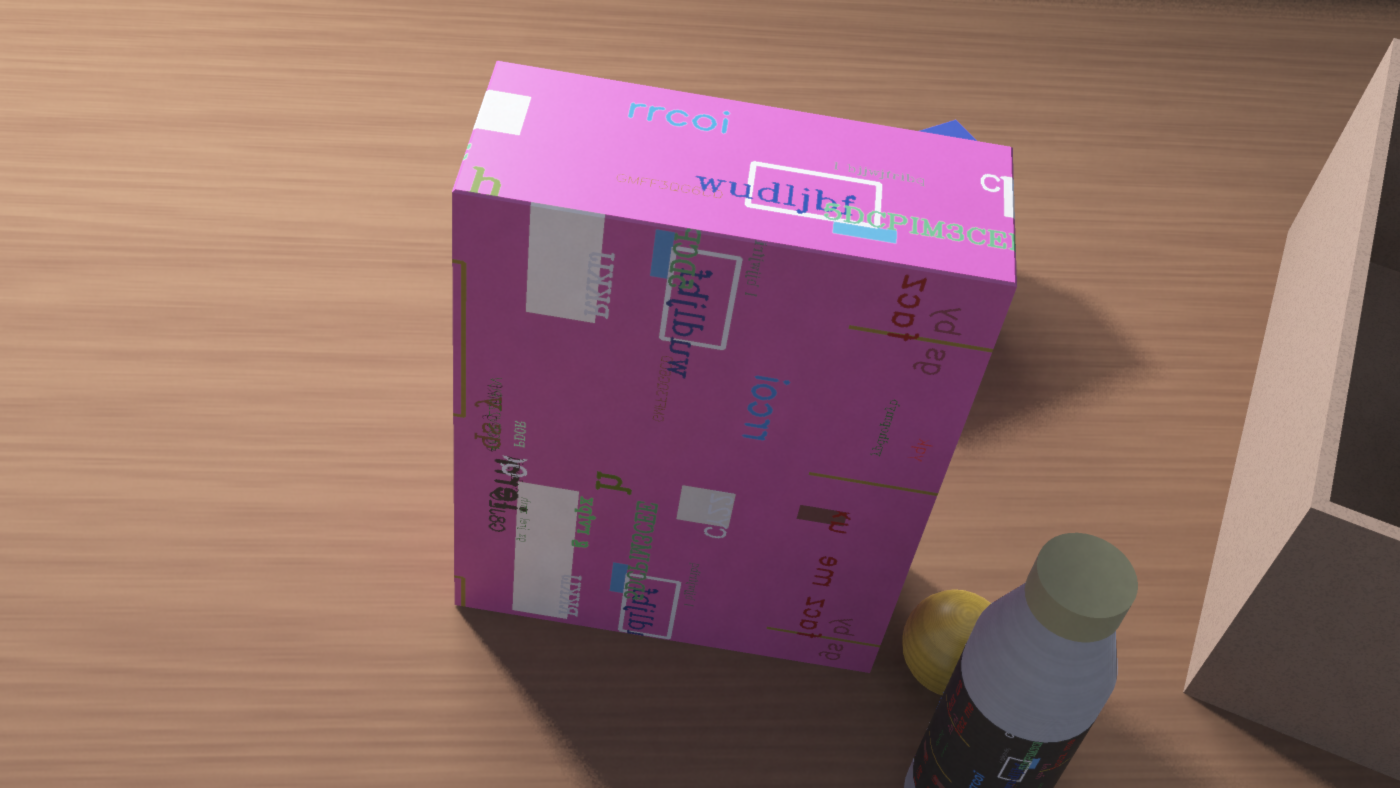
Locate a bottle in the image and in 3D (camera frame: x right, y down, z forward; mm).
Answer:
[1031,673], at (99, 84, 460)

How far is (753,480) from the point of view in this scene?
0.507m

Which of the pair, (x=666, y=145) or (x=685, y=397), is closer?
(x=666, y=145)

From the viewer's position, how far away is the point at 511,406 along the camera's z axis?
1.618 ft

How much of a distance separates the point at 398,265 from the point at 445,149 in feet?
0.276

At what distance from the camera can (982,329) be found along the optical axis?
0.444m

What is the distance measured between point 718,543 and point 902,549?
0.063m

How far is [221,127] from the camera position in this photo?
0.747 metres

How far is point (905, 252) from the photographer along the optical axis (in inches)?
17.03

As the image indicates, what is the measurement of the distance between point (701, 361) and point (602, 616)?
5.87 inches

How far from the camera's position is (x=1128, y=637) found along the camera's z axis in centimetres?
61.0

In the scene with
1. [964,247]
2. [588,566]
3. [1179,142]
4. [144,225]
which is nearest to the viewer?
[964,247]

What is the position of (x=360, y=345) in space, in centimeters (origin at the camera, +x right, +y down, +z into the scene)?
(-14.7, -2.1, 66.5)

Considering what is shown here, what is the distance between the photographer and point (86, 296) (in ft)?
2.181

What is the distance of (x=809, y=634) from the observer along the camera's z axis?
570 mm

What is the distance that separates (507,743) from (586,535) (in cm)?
8.1

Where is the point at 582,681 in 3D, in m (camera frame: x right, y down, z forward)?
(-0.043, 0.106, 0.569)

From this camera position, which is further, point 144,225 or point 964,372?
point 144,225
